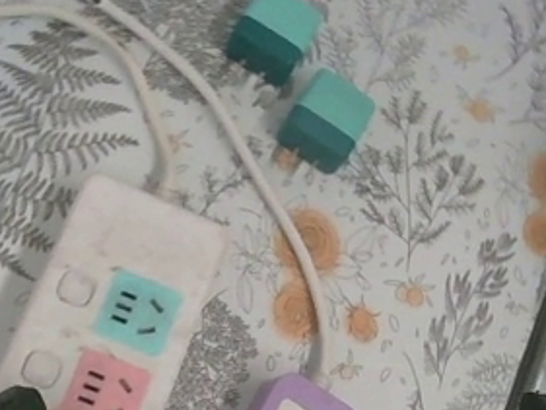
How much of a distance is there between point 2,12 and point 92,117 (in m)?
0.075

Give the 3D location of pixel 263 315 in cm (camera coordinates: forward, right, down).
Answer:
(41.4, -0.5, 6.1)

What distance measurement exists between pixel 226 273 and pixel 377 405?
0.112m

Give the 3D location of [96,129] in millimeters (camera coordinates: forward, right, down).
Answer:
(426, -97, -40)

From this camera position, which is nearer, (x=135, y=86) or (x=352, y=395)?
(x=352, y=395)

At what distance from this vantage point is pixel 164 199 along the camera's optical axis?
1.286 feet

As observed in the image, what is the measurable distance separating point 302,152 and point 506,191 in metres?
0.140

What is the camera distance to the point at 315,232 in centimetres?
44.2

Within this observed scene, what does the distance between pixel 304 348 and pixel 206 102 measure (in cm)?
15.3

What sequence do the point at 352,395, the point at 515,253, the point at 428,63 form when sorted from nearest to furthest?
the point at 352,395 → the point at 515,253 → the point at 428,63

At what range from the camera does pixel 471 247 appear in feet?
1.537

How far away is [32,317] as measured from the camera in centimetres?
35.0

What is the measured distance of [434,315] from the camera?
17.51 inches

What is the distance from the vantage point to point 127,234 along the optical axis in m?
0.378

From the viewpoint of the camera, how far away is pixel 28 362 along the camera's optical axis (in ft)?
1.121

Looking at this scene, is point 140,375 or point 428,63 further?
point 428,63

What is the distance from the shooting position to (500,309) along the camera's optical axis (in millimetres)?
459

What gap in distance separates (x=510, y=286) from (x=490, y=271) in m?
0.016

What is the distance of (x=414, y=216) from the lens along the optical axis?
465 mm

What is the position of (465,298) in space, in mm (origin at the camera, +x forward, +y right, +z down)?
(455, 116, 56)

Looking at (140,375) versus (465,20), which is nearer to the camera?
(140,375)

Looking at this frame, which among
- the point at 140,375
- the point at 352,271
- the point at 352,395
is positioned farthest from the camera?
the point at 352,271

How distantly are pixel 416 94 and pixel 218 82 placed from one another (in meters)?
0.129
